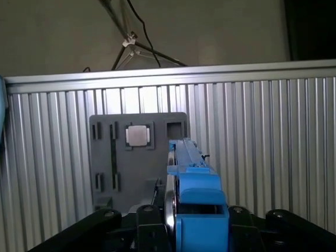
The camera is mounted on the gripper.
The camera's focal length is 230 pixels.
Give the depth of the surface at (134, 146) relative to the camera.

Maybe 49.0cm.

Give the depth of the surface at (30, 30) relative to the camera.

Maybe 125.0cm.

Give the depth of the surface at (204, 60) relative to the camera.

Maybe 125.7cm.

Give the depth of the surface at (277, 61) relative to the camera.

Maybe 126.3cm.

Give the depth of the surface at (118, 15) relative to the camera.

Maybe 124.0cm.

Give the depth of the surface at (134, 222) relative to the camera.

Maybe 10.1cm.

